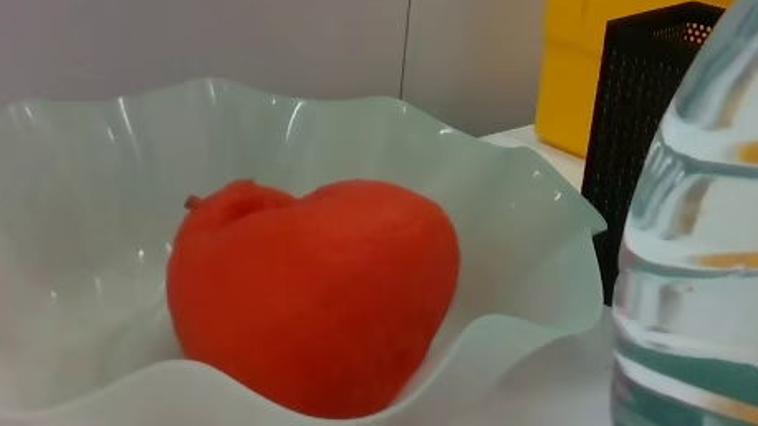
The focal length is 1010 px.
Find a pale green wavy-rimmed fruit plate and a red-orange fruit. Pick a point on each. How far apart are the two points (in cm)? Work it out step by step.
Pale green wavy-rimmed fruit plate: at (98, 153), depth ≈ 35.4 cm
Red-orange fruit: at (315, 292), depth ≈ 26.1 cm
Difference in the image plane ≈ 10.0 cm
Depth difference = 35.4 − 26.1 = 9.3 cm
Straight-line distance = √(difference in the image plane² + depth difference²) = √(10.0² + 9.3²) = 13.7 cm
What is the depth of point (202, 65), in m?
0.457
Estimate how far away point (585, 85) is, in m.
0.520
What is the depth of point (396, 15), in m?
0.534
